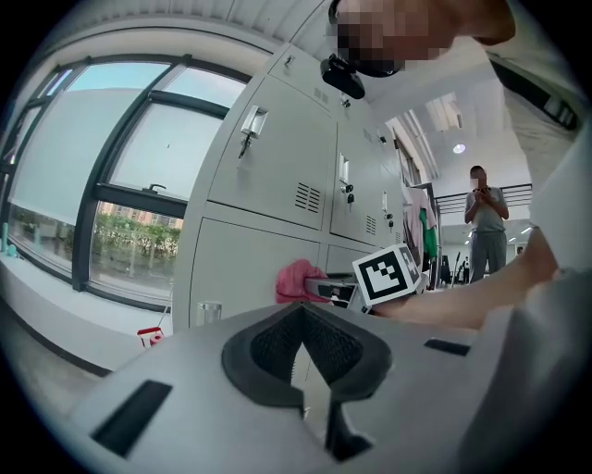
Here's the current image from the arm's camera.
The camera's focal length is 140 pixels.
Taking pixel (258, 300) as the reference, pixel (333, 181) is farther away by 0.124 metres.
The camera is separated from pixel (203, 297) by 0.208 metres.
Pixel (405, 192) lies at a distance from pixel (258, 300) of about 1.697 metres.
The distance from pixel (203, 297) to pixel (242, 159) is 0.273 metres.
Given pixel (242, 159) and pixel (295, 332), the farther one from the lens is pixel (242, 159).
